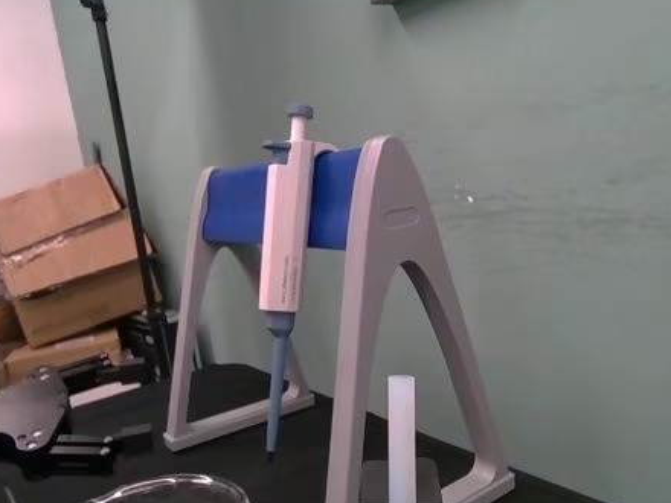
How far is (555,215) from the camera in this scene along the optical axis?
711 mm

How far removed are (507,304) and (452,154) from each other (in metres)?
0.22

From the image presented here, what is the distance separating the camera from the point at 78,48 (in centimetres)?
228.0

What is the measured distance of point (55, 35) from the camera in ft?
8.06

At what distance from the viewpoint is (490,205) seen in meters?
0.79

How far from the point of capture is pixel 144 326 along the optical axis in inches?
70.00

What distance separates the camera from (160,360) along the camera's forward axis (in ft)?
4.08

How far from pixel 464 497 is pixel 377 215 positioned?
0.712ft

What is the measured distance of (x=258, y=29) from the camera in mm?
1180

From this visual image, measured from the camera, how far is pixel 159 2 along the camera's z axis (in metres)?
1.55

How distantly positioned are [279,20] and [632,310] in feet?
2.62

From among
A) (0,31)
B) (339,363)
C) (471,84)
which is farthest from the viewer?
(0,31)

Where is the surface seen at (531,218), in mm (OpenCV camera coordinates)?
(245, -41, 741)

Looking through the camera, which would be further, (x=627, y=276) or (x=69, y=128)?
(x=69, y=128)

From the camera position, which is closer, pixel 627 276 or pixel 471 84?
pixel 627 276

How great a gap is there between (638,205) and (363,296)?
40.6cm

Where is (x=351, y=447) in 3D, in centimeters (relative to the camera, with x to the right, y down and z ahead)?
(1.0, 12.0, 36.5)

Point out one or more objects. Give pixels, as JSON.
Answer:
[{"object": "rod", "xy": [401, 471]}]
